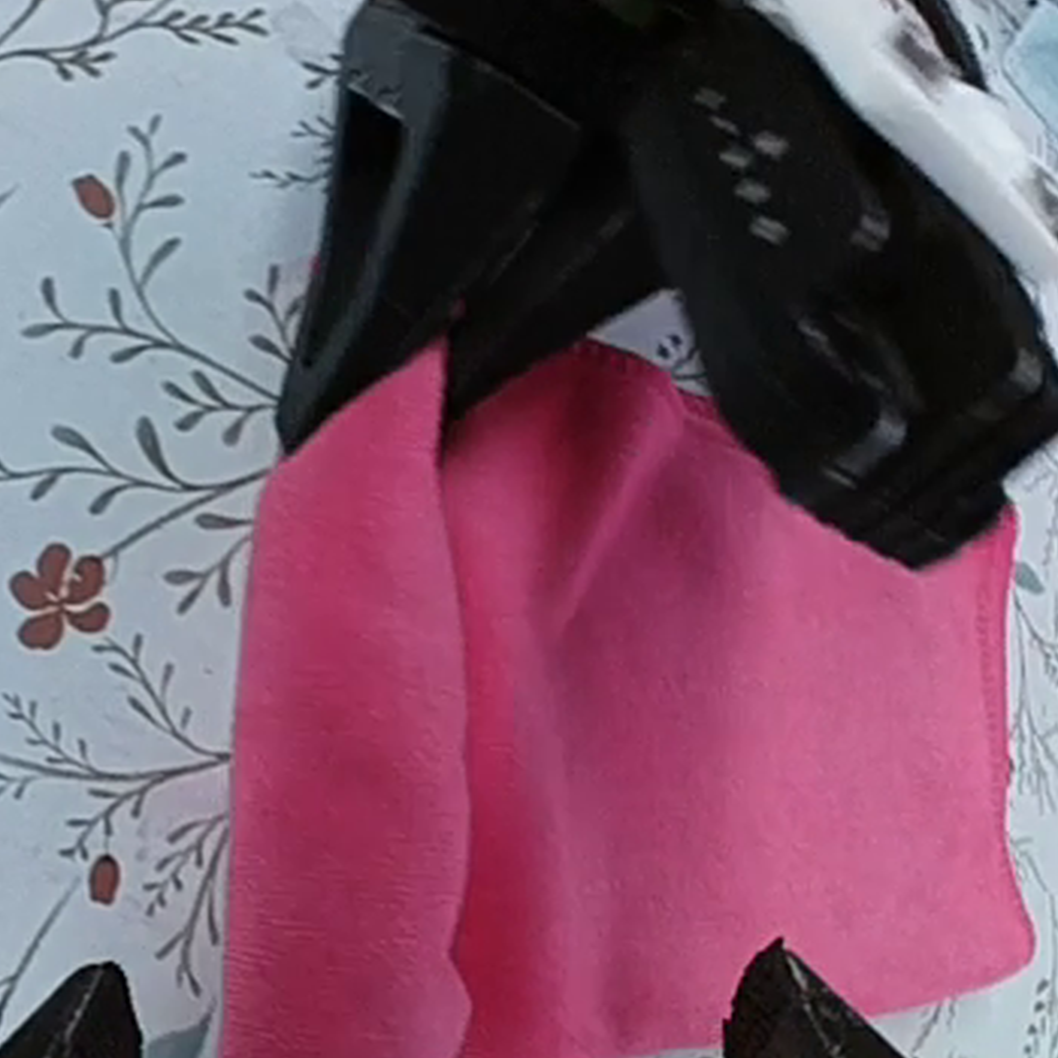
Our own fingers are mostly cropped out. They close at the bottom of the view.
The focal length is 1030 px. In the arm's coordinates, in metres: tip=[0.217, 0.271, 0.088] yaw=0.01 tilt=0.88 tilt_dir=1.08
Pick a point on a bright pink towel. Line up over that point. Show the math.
Bright pink towel: at (593, 726)
Where the gripper would land: (245, 944)
Offset right in the picture ≈ 0.078 m
Offset up in the picture ≈ 0.035 m
Picture right, in the arm's axes = (cos(yaw), sin(yaw)) = (cos(0.01), sin(0.01)) = (1.000, 0.010)
Picture up, in the arm's axes = (-sin(yaw), cos(yaw)) = (-0.010, 1.000)
Move = offset right × picture right + offset up × picture up = 0.078 × (1.000, 0.010) + 0.035 × (-0.010, 1.000) = (0.078, 0.036) m
Goal = tip + move = (0.217, 0.271) + (0.078, 0.036) = (0.295, 0.307) m
Length of the move = √(0.078² + 0.036²) = 0.086 m
Lined up already (within 0.02 m)? 0.086 ≥ 0.02, so no
